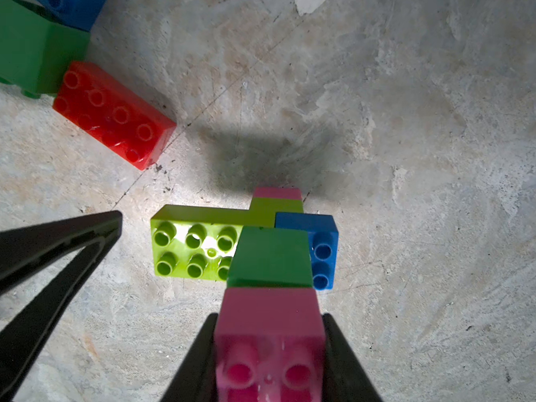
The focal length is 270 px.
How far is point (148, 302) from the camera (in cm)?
21.7
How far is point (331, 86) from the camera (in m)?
0.17
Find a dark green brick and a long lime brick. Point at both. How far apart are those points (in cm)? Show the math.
Dark green brick: at (269, 257), depth: about 11.0 cm
Long lime brick: at (192, 248), depth: about 13.8 cm
Gap across the image: about 3.9 cm
Depth gap = 13.8 - 11.0 = 2.8 cm
Total distance = sqrt(gap across the image^2 + depth gap^2) = sqrt(3.9^2 + 2.8^2) = 4.8 cm
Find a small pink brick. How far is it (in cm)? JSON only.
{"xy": [269, 336], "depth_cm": 7.4}
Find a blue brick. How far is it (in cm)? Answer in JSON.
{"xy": [324, 248], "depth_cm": 13.8}
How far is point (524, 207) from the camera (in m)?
0.19
